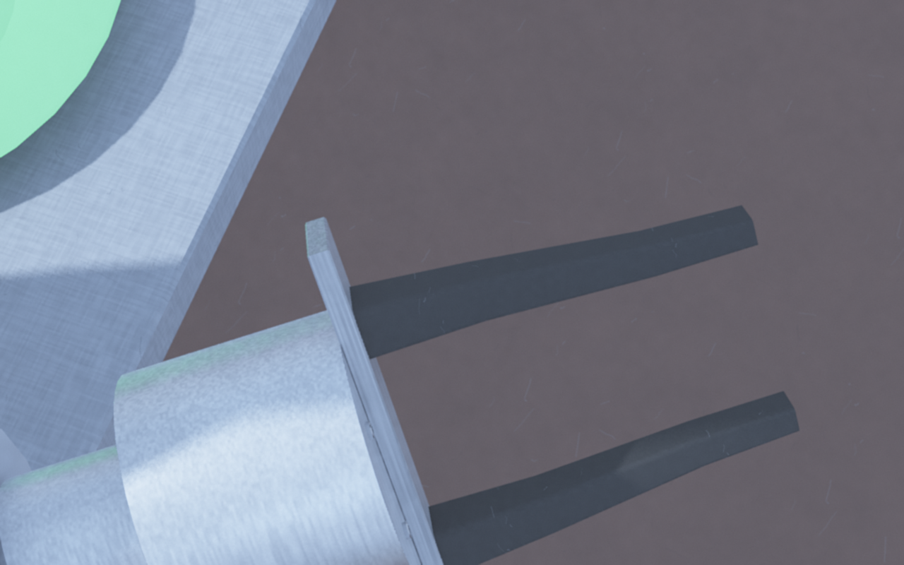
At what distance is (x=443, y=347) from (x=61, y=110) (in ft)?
3.23

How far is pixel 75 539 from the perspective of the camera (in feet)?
1.41

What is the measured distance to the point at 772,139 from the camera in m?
1.74

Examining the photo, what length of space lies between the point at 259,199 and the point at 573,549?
0.50m

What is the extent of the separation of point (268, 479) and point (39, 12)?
0.34m

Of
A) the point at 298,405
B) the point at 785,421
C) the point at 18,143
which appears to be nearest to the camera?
the point at 298,405

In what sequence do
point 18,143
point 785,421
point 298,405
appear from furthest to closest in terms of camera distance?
point 18,143 → point 785,421 → point 298,405

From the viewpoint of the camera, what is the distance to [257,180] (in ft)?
5.60

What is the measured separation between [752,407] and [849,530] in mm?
1143

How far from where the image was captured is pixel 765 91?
1.76 metres

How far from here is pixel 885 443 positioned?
5.195 feet

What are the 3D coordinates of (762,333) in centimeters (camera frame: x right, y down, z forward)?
(32.1, 5.3, 163.5)

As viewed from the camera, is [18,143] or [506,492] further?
[18,143]

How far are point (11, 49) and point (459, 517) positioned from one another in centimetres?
32.5

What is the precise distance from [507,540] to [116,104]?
29.8 centimetres

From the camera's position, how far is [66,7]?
0.67 m

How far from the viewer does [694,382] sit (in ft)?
5.28

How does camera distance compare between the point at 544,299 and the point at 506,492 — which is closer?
the point at 544,299

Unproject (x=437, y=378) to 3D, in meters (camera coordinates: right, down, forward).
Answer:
(-0.015, 0.097, 1.609)

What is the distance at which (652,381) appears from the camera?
1610 millimetres

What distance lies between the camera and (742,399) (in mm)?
1602

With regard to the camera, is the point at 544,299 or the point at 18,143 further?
the point at 18,143

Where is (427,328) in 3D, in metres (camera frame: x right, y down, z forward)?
(-0.007, 0.012, 0.427)
